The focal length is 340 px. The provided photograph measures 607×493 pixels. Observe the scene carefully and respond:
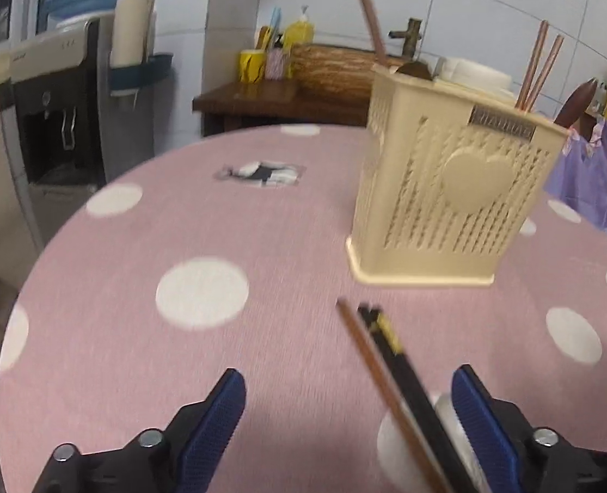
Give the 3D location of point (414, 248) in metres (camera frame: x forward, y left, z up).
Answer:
(0.239, -0.082, -0.001)

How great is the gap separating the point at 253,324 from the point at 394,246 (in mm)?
114

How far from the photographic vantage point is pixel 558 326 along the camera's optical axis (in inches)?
9.04

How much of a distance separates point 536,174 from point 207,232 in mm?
277

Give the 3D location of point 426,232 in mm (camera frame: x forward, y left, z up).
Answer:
(230, -88, 12)

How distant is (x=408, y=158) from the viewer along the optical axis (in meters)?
0.191

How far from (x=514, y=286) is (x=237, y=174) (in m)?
0.332

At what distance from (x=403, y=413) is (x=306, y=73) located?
0.816 metres

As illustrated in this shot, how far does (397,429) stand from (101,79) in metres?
0.835

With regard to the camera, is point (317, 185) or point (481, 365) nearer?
point (481, 365)

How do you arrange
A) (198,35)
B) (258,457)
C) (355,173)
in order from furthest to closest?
1. (198,35)
2. (355,173)
3. (258,457)

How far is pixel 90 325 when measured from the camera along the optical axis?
7.94 inches

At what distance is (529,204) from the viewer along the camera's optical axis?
215 mm

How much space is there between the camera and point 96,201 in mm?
336

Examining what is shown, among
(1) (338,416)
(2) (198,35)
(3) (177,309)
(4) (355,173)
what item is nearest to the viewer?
(1) (338,416)

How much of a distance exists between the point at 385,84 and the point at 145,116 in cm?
87.4

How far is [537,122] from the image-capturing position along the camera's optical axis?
0.171 meters

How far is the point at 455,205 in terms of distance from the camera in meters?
0.213

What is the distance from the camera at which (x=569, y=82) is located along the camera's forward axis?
887mm

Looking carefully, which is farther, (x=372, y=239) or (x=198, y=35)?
(x=198, y=35)

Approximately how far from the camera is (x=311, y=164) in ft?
1.447

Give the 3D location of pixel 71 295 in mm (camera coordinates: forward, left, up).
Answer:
(221, 191, -33)

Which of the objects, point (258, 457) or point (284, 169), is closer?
point (258, 457)
